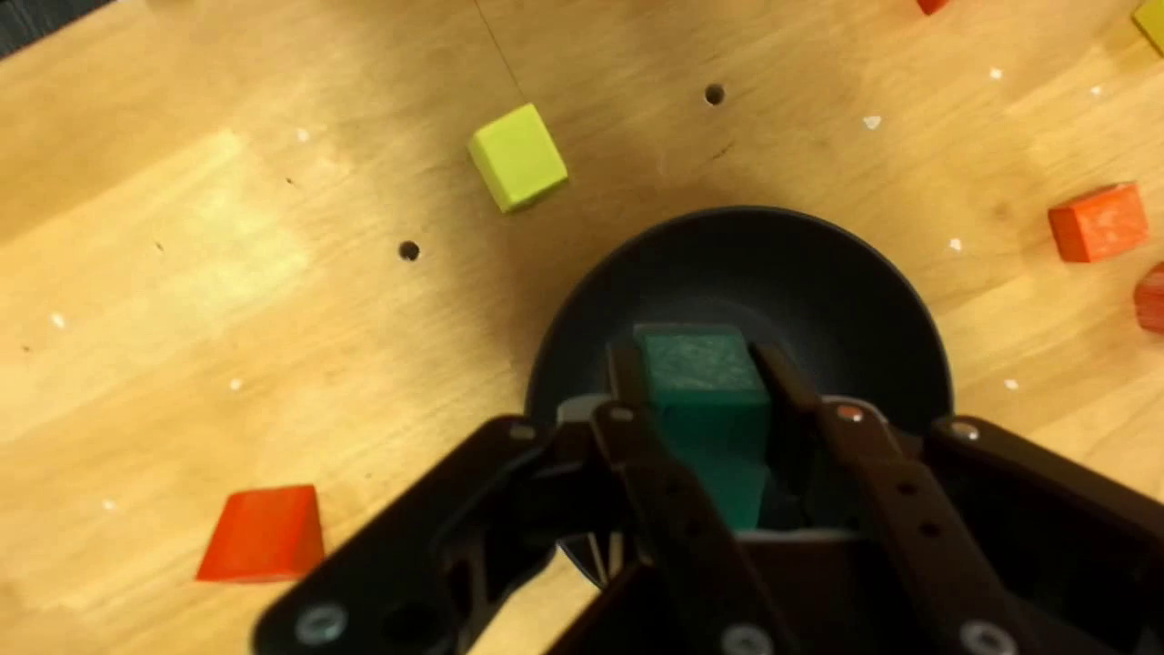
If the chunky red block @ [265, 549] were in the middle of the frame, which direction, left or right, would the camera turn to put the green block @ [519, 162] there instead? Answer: right
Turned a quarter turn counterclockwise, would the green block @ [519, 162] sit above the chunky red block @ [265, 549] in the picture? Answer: yes
